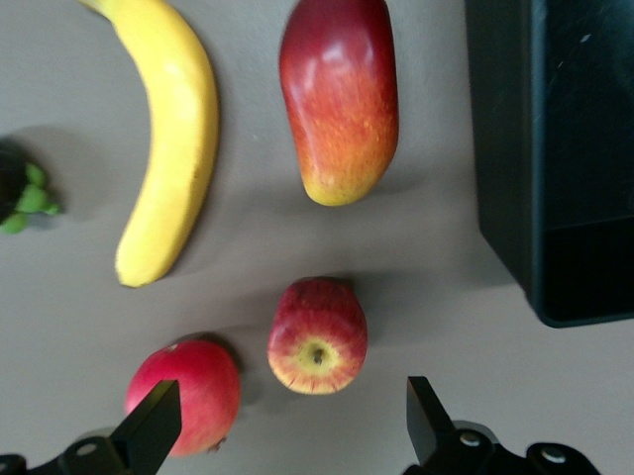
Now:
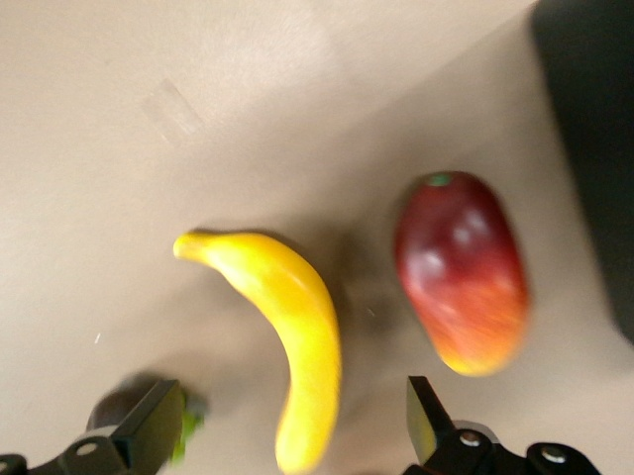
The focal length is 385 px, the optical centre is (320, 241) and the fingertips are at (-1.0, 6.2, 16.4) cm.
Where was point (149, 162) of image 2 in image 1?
out of view
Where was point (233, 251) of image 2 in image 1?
[128, 1]
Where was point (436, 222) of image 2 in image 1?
[322, 23]
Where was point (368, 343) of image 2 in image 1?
[246, 169]
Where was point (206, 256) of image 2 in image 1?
[100, 2]
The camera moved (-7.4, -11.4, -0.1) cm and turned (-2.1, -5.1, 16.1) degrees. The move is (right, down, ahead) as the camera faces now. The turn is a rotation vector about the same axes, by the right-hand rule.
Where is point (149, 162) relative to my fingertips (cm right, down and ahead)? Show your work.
Match in image 1: out of view, so can't triangulate
Depth ≈ 21.7 cm
Right of the camera = (x - centre x) × depth / focal length = (149 - 320) × 21.7 / 385 = -9.6 cm
Down from the camera = (y - centre y) × depth / focal length = (162 - 241) × 21.7 / 385 = -4.5 cm
From the fingertips = (right, down, depth) - fingertips = (-9.6, -4.5, 21.7) - (-1.0, 6.2, 16.4) = (-8.6, -10.7, 5.3) cm
Would closing now pinch that exact spot? no
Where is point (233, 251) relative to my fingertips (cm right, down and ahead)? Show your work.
Match in image 1: (128, 1)
Lens distortion: small
Without the rotation = (128, 1) rotated by (2.1, 5.1, -16.1) degrees = (107, 50)
Shift in y = 50 - 251 = -201 px
Pixels from centre = 50 - 241 = -191 px
Depth = (focal length × move down - pixels from centre × move ahead) / shift = (385 × (-11.4) - (-191) × (-0.1)) / (-201) = (-4389 - 19.1) / (-201) = -4408.1 / (-201) = 21.9 cm
Right of the camera = (x - centre x) × depth / focal length = (233 - 320) × 21.9 / 385 = -4.9 cm
Down from the camera = (y - centre y) × depth / focal length = (251 - 241) × 21.9 / 385 = 0.6 cm
From the fingertips = (right, down, depth) - fingertips = (-4.9, 0.6, 21.9) - (-1.0, 6.2, 16.4) = (-3.9, -5.6, 5.5) cm
Would closing now pinch that exact spot? no
